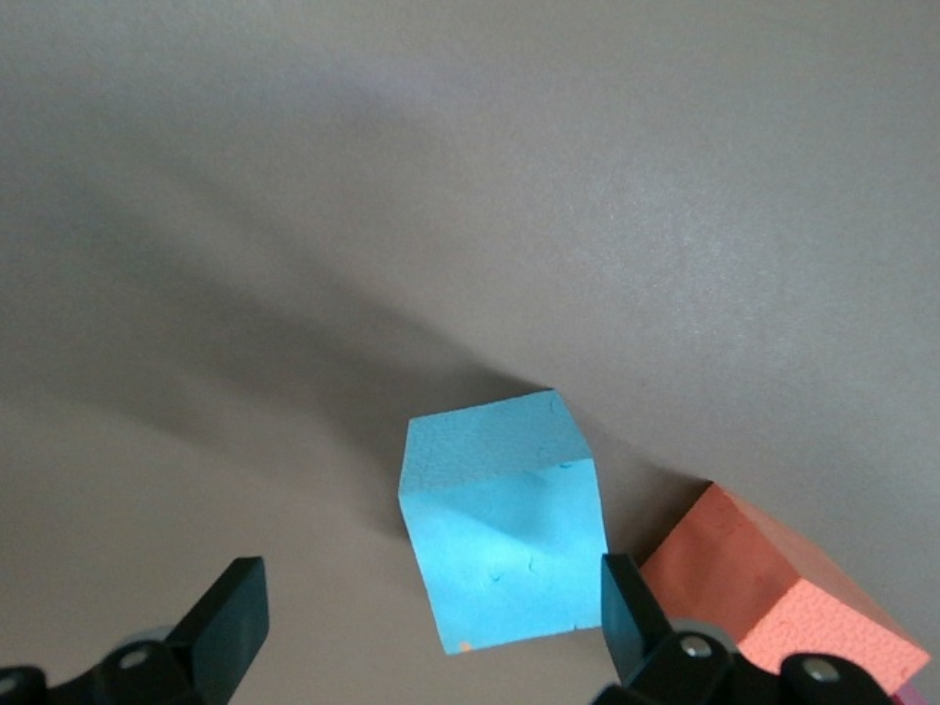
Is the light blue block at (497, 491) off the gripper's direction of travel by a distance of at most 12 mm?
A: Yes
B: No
B
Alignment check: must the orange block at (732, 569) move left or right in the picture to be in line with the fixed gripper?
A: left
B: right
A
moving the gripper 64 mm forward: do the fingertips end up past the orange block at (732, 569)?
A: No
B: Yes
B
